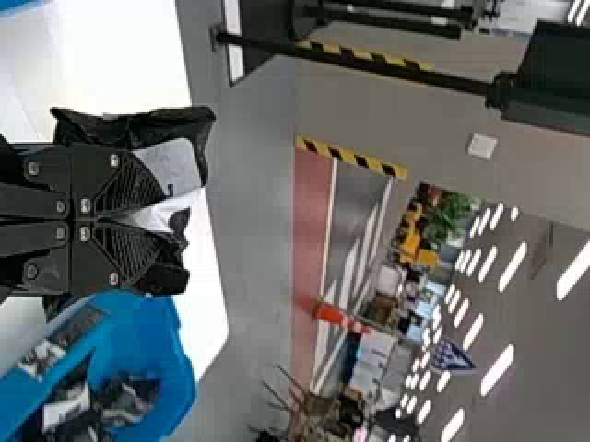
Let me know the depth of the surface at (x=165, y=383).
0.6 m
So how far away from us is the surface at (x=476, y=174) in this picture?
2.3 m
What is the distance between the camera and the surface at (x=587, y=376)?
3.5 m
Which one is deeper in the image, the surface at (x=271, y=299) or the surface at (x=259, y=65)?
the surface at (x=271, y=299)
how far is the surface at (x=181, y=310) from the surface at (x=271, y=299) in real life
2.9 m
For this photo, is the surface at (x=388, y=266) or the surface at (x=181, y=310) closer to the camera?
the surface at (x=181, y=310)
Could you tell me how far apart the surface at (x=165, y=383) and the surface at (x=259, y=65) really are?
1.8 m
